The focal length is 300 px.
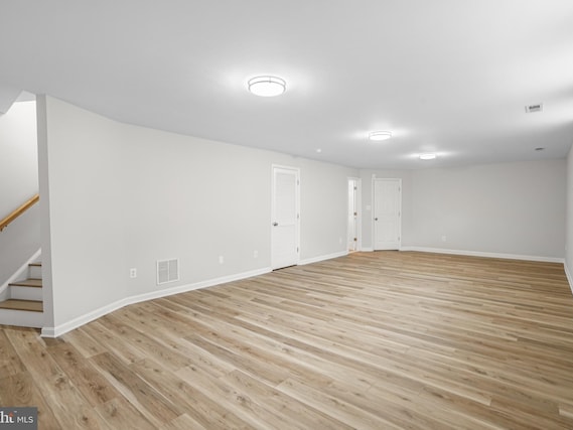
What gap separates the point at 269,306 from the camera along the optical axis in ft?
12.8

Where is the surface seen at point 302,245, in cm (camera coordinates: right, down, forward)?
(37, 69, 682)

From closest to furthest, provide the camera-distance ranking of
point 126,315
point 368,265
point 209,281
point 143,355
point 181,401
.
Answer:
1. point 181,401
2. point 143,355
3. point 126,315
4. point 209,281
5. point 368,265

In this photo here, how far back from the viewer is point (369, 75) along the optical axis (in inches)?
99.2

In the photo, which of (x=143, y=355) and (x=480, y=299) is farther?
(x=480, y=299)

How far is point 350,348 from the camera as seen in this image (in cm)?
271

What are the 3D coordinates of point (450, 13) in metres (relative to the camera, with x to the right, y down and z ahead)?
(0.94, -1.16, 1.71)

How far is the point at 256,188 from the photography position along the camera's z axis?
568cm

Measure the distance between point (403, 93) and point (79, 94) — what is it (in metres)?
3.19

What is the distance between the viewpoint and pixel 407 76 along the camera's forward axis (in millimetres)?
2536

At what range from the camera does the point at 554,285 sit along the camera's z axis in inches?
190

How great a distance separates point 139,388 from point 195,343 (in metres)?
0.72

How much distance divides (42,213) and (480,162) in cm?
864

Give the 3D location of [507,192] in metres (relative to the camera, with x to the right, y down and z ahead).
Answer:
(5.54, -0.55, 7.46)

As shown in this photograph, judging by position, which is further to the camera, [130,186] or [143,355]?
[130,186]

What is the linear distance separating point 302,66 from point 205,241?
3276mm

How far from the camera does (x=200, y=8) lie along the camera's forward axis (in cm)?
168

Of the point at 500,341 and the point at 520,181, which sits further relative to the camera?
the point at 520,181

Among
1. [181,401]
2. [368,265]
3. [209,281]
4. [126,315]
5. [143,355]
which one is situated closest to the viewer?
[181,401]

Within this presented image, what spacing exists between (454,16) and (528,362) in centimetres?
266

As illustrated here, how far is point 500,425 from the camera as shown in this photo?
1.71 meters

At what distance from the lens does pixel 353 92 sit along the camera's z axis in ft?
9.54

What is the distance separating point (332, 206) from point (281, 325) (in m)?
4.77
